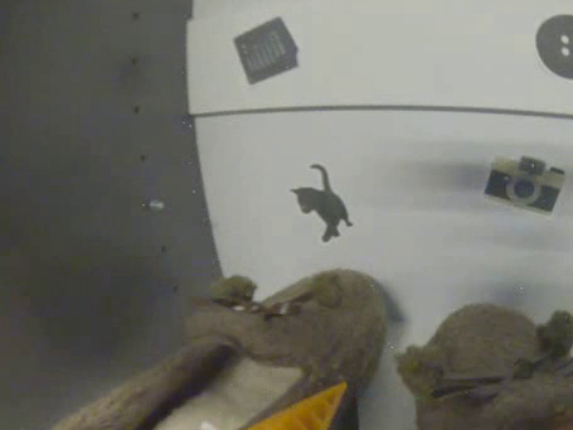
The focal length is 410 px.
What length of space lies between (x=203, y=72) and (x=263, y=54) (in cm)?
4.6

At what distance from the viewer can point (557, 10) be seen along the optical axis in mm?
156

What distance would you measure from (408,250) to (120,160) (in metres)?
0.186

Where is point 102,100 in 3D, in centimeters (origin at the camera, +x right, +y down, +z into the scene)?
(-10.2, -6.6, 18.9)

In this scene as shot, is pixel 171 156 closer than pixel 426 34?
No

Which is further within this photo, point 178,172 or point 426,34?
point 178,172

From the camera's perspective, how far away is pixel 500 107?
0.191 metres

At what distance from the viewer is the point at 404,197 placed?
0.775ft

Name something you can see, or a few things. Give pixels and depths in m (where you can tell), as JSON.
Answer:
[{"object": "slippers", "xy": [312, 339]}, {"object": "cabinet", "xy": [465, 75], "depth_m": 0.193}]

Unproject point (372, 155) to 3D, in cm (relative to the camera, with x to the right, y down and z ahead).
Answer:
(4.9, -4.0, 23.4)

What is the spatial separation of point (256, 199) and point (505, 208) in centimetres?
16.1

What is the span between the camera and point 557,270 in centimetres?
21.3

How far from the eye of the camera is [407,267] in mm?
255

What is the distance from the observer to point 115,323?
0.201 metres

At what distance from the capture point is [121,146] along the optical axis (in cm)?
20.7

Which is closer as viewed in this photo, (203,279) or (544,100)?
(544,100)

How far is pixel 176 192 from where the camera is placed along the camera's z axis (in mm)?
257

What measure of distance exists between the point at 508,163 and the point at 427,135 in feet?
0.165
